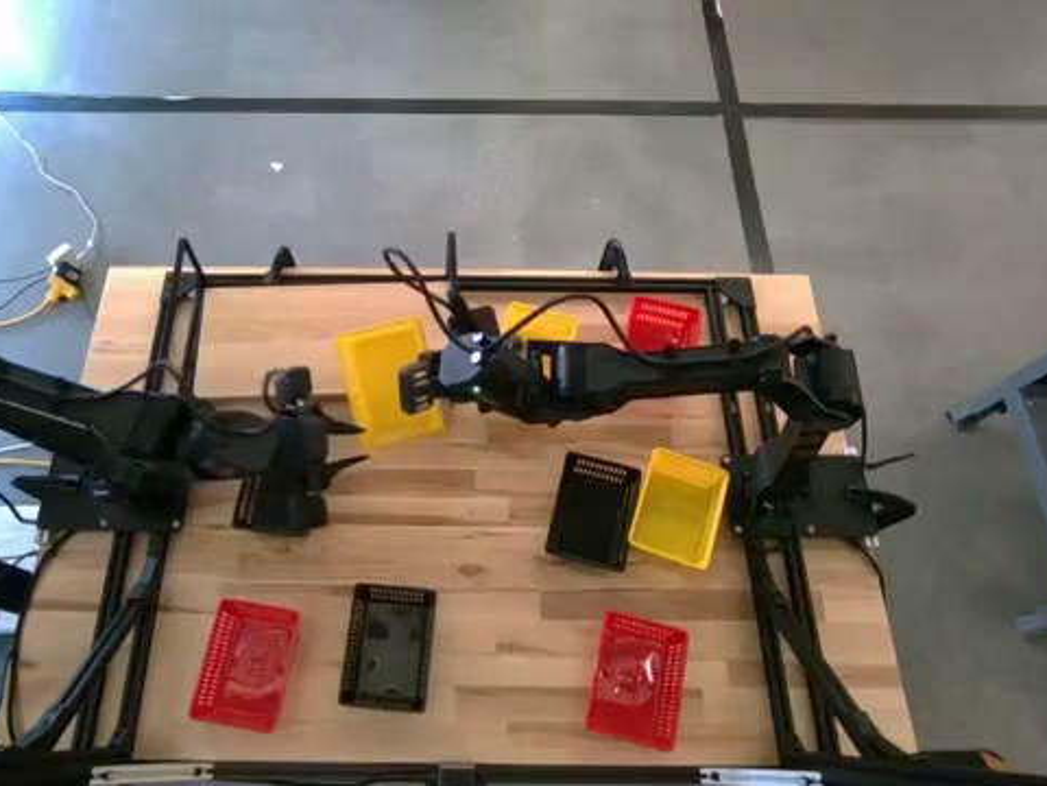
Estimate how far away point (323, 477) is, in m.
0.802
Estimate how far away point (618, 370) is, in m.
0.700
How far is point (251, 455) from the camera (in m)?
0.681
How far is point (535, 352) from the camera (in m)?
0.729
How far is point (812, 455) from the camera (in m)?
0.824
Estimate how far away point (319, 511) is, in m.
0.780
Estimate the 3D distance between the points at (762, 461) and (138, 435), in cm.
75.4
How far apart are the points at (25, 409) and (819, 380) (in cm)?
79.1
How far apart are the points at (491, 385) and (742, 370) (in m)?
0.240
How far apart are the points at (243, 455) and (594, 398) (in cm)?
35.1
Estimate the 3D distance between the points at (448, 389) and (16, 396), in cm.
45.4
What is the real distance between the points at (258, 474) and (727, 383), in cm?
50.1
